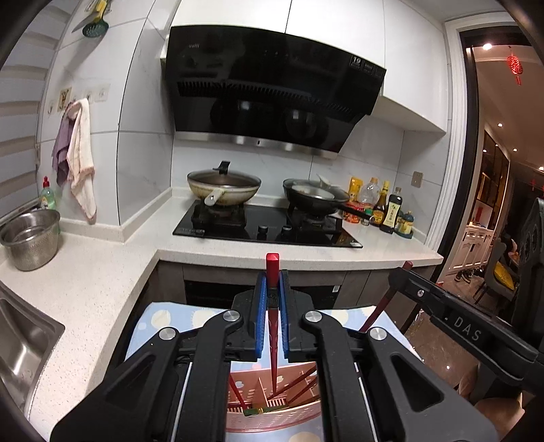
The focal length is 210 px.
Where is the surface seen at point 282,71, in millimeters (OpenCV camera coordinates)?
(38, -568, 651)

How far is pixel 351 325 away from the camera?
468mm

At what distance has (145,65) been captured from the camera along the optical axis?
17.98 inches

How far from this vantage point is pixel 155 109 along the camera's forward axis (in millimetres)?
670

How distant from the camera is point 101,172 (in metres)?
0.472

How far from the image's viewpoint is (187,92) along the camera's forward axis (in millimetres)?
748

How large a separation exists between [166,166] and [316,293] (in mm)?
930

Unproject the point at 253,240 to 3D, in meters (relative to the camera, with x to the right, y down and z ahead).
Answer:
(-0.069, 0.070, 0.746)

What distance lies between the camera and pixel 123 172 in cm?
52.8

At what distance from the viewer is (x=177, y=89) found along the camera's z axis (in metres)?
0.712

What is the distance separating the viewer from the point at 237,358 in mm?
63

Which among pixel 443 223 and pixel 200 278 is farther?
pixel 443 223

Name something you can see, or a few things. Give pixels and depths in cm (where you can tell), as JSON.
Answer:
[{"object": "steel bowl", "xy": [32, 238]}, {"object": "white counter", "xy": [102, 282], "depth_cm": 37.3}, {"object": "sink", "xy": [20, 343]}, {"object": "bright red chopstick", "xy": [273, 343]}, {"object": "pink slotted utensil holder", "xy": [272, 418]}]

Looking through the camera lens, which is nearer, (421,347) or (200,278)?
(200,278)

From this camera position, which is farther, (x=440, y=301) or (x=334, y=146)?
(x=334, y=146)

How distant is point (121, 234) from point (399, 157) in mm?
1608

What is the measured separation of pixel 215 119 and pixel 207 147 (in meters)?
0.191

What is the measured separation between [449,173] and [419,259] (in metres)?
0.504
